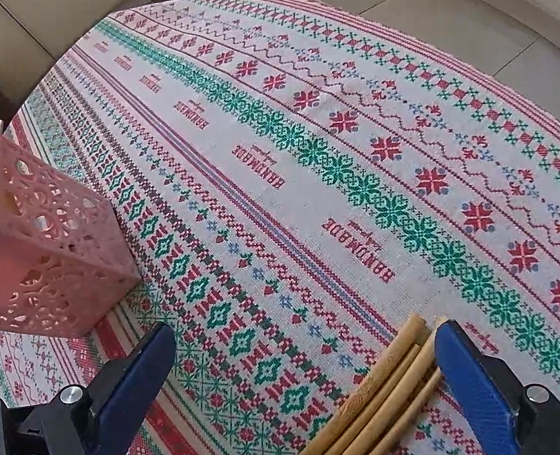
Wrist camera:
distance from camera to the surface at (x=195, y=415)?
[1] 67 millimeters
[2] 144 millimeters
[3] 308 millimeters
2
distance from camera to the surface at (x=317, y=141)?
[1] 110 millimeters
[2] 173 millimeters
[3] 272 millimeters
2
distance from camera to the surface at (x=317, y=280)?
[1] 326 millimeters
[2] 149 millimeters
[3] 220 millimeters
2
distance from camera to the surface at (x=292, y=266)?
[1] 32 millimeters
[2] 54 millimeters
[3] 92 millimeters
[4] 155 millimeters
4
